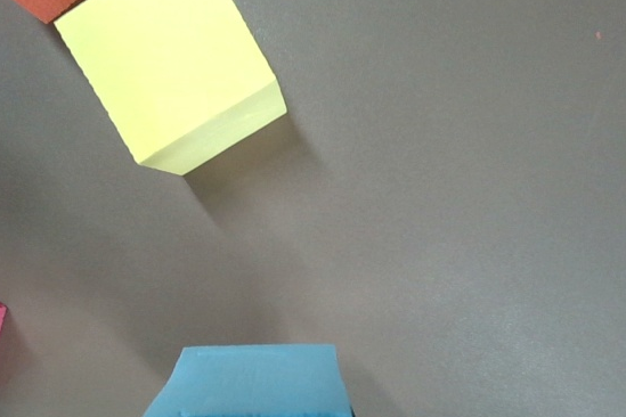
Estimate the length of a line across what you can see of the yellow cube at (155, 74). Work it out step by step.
Actual size: about 6.0 cm
Edges: (104, 105), (244, 21)
Size in the image = sqrt((244 - 104)^2 + (105 - 21)^2) = 163 px
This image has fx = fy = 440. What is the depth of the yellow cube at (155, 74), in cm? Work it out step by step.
Distance = focal length * actual size / size in the image = 440 * 6.0 / 163 = 16.2 cm
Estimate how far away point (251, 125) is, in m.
0.205
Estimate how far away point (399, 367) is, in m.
0.229
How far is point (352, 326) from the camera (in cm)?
22.9
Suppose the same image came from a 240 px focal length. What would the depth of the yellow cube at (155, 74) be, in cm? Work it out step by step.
Distance = focal length * actual size / size in the image = 240 * 6.0 / 163 = 8.8 cm
